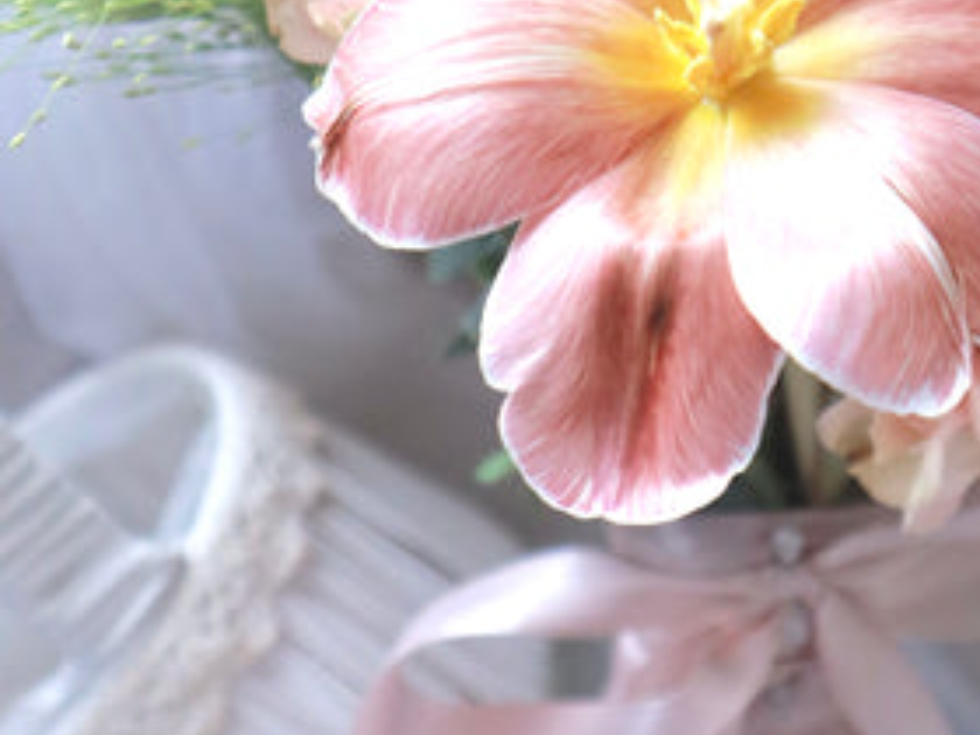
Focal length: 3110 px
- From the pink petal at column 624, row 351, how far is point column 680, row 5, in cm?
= 5.3
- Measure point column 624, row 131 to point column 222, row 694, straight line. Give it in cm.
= 22.0
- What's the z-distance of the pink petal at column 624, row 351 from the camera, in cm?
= 40.8
